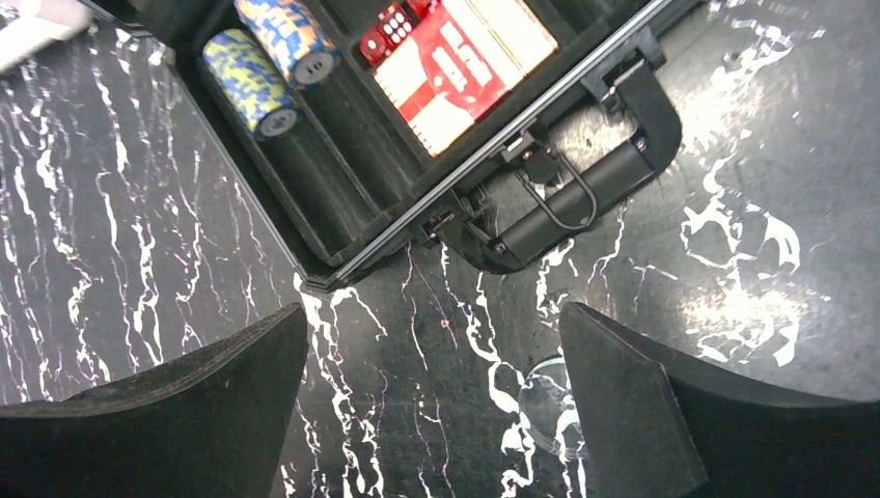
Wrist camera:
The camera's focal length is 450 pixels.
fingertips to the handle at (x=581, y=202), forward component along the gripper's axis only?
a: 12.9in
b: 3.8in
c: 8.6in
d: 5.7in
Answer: b: 3.8in
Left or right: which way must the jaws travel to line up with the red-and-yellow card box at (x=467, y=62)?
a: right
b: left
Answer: a: right
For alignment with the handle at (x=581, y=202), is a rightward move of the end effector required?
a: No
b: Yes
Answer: b: Yes
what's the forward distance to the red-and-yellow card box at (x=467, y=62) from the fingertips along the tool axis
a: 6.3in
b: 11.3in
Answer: a: 6.3in
